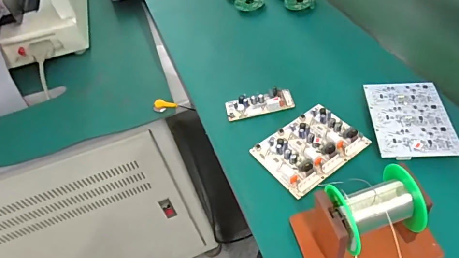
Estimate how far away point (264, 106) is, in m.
0.534
